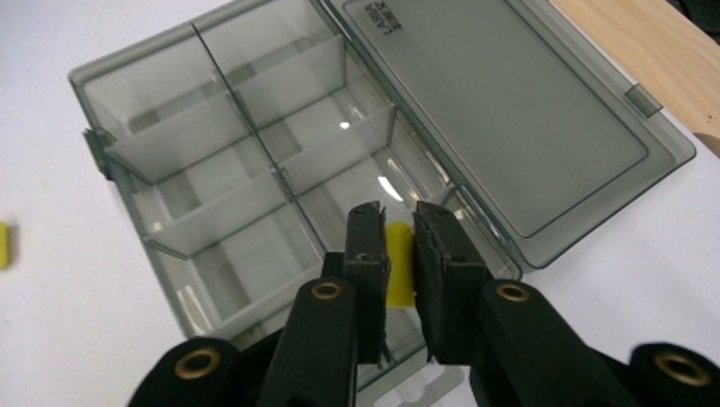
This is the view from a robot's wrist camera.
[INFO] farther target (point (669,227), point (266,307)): point (669,227)
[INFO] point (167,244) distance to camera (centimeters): 17
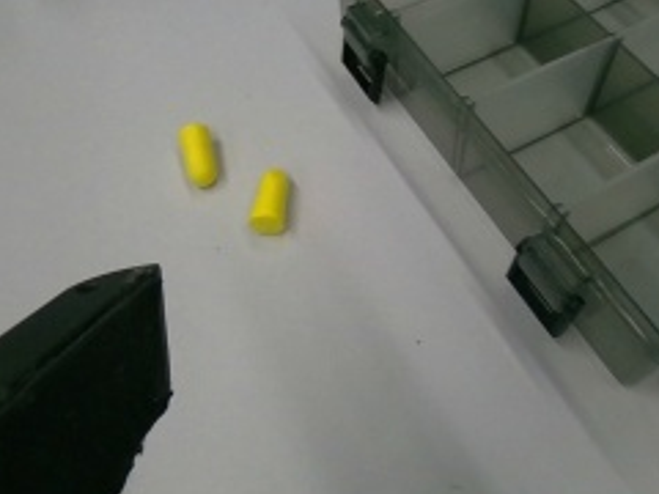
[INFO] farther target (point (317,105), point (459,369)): point (317,105)
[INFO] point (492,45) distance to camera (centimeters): 25
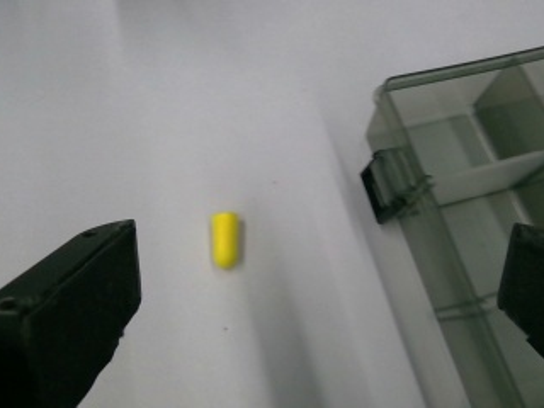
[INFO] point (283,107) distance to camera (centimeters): 20
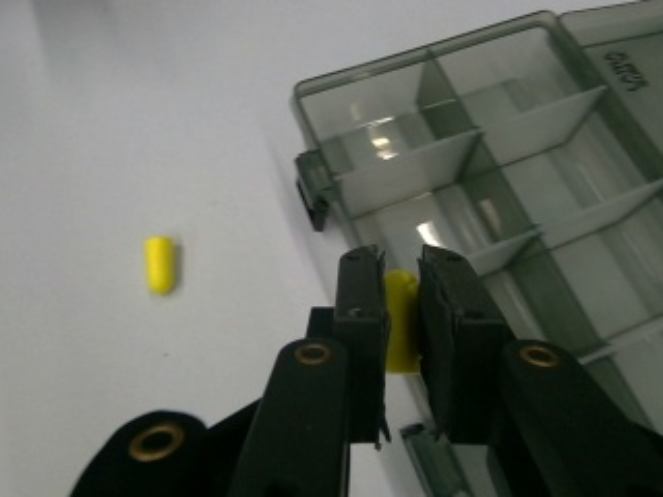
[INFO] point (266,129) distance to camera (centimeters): 24
